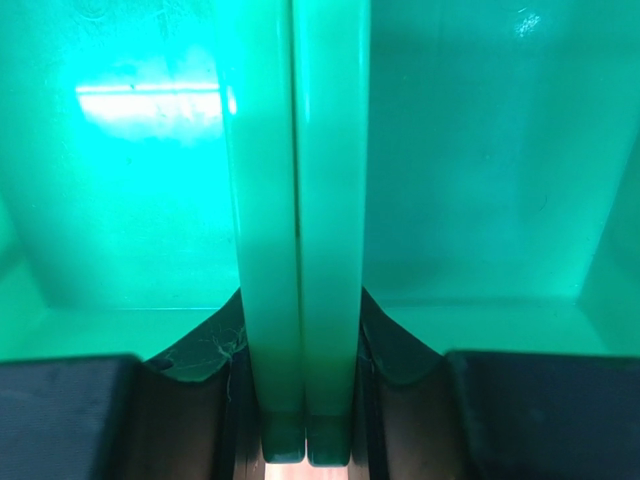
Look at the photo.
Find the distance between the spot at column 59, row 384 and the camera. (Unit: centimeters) ~3 cm
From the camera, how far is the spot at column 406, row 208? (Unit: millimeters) ~155 mm
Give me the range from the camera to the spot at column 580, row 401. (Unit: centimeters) ~3 cm
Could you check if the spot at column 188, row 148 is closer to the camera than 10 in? Yes
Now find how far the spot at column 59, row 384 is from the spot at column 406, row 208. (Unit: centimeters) ~13 cm
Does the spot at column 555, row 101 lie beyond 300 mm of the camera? No
